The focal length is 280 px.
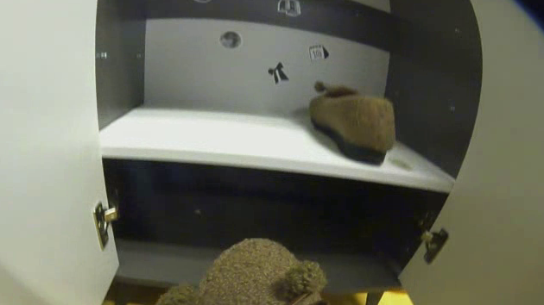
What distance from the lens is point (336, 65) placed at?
539mm

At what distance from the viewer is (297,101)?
0.56 metres

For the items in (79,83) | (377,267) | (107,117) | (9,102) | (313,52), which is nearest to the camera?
(9,102)

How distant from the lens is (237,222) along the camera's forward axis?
0.46 metres

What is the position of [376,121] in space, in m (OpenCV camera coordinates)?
(0.120, -0.044, 0.296)

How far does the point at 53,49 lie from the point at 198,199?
41.9 centimetres

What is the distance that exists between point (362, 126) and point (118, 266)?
372 mm

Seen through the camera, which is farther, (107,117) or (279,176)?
(279,176)

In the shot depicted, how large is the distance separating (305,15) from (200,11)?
0.20 meters

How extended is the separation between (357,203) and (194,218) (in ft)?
1.19

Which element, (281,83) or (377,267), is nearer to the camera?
(377,267)

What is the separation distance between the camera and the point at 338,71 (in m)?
0.54

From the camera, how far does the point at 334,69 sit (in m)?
0.54

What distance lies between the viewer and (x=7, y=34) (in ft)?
0.30

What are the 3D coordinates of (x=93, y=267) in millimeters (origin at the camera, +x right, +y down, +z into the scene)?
(-187, 137, 224)

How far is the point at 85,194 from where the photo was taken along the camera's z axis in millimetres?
219

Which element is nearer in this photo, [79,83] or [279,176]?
[79,83]

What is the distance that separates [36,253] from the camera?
0.13 meters

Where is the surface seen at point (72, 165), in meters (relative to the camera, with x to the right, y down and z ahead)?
(-0.170, 0.006, 0.195)

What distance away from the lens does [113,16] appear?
0.28 m

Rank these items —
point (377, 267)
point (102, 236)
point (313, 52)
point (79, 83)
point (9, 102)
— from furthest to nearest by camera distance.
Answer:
1. point (313, 52)
2. point (377, 267)
3. point (102, 236)
4. point (79, 83)
5. point (9, 102)

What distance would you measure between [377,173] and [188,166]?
0.38 meters

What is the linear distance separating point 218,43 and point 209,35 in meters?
0.03
